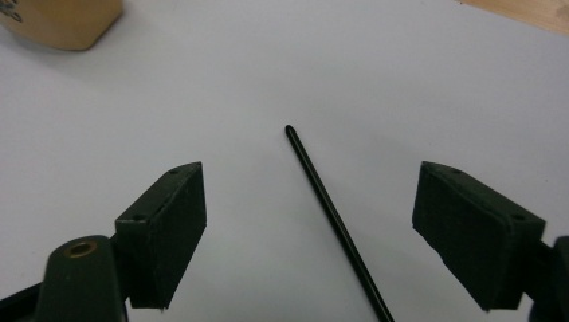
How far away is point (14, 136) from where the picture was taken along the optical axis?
169mm

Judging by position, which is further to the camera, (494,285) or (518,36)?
(518,36)

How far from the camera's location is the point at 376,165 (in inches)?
6.52

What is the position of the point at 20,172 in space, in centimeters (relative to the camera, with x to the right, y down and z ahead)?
(-14.4, 0.6, 15.9)

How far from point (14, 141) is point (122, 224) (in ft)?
0.528

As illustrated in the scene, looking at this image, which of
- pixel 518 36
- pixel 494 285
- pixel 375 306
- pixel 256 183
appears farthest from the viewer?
pixel 518 36

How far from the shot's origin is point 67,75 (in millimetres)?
189

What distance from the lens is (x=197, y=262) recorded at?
0.141 m

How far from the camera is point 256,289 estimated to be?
136 millimetres

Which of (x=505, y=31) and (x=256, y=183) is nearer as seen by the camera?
(x=256, y=183)

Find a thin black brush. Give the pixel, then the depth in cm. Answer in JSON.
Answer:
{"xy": [329, 208], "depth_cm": 15.1}

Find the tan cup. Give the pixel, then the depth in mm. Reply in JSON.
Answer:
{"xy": [59, 23], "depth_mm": 176}

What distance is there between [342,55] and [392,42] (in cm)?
4.0

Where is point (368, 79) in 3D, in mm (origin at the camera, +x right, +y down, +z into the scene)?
(57, -54, 194)

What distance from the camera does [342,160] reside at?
0.167 meters

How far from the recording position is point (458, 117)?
182 mm

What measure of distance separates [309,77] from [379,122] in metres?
0.055

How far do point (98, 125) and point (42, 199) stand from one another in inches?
1.94

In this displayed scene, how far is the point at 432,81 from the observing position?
194 millimetres
